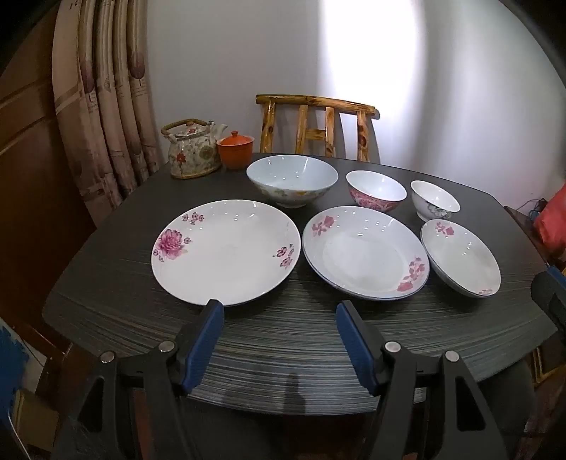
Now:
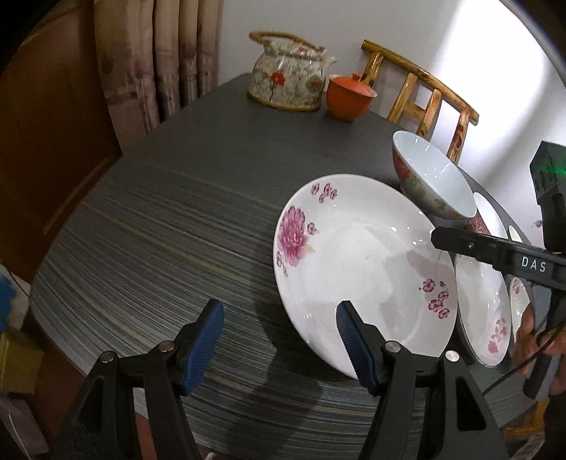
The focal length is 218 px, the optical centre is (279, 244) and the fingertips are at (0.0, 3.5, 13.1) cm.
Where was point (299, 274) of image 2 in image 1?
[175, 264]
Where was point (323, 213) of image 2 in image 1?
[196, 230]
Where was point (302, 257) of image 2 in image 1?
[179, 255]
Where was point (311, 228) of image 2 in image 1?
[187, 240]
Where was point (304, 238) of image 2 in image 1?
[182, 246]
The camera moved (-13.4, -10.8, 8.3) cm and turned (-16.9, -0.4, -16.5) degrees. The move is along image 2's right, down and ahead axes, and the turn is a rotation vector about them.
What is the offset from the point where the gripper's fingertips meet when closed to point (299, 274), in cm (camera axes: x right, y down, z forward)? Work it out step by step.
Match in image 1: (175, 264)
Lens distortion: too large to triangulate
Depth by eye ≈ 15.9 cm
Right of the camera = (x − centre x) × depth / focal length = (299 − 279) × 15.9 / 218 = 1.5 cm
Down from the camera = (y − centre y) × depth / focal length = (274 − 244) × 15.9 / 218 = 2.2 cm
Offset = (right, down, depth) − fingertips = (1.5, 2.2, 15.9) − (0.0, 3.5, 13.1) = (1.5, -1.3, 2.8) cm
Between the fingers? no
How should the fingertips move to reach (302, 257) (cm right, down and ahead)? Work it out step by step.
Match in image 1: (179, 255)
Lens distortion: too large to triangulate
Depth by eye ≈ 16.8 cm
Right of the camera = (x − centre x) × depth / focal length = (302 − 279) × 16.8 / 218 = 1.8 cm
Down from the camera = (y − centre y) × depth / focal length = (257 − 244) × 16.8 / 218 = 1.0 cm
Offset = (right, down, depth) − fingertips = (1.8, 1.0, 16.8) − (0.0, 3.5, 13.1) = (1.8, -2.5, 3.7) cm
Between the fingers? no
